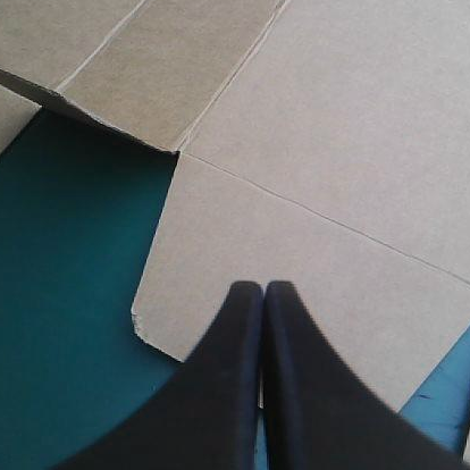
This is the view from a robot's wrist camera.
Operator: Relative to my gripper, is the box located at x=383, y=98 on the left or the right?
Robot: right
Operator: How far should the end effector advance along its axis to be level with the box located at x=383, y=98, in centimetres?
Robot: 23.1
